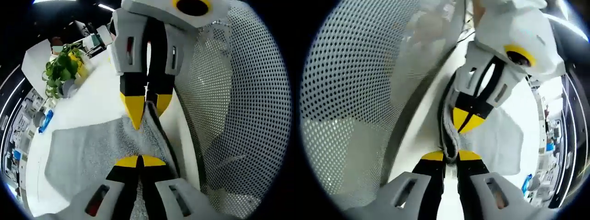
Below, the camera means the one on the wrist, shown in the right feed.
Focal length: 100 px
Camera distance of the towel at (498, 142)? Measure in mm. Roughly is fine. Around 206 mm
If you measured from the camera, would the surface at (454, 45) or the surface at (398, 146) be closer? The surface at (398, 146)
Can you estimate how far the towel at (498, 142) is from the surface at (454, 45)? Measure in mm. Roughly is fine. Around 273 mm
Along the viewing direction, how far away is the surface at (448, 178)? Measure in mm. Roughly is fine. Around 128 mm
